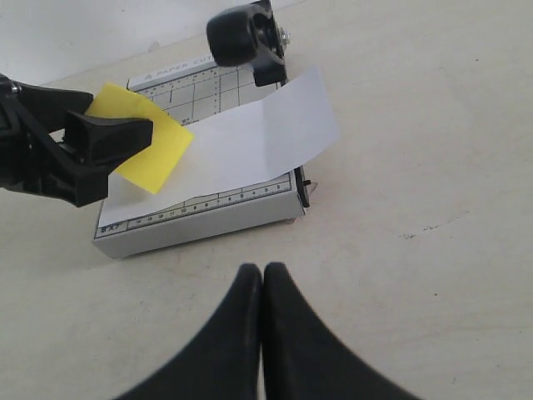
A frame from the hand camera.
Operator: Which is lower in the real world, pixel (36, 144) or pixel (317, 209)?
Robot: Pixel (317, 209).
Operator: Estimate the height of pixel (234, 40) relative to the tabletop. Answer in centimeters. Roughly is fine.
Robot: 20 centimetres.
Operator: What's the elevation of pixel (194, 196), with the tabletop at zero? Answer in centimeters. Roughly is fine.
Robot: 4 centimetres.
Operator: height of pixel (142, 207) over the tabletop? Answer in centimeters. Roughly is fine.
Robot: 4 centimetres.
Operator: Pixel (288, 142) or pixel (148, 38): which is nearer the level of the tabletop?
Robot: Pixel (148, 38).
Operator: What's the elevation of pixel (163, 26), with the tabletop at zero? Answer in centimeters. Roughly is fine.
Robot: 3 centimetres.
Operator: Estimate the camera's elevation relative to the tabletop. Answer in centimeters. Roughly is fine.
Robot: 28 centimetres.
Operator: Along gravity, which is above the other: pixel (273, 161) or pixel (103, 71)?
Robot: Pixel (273, 161).
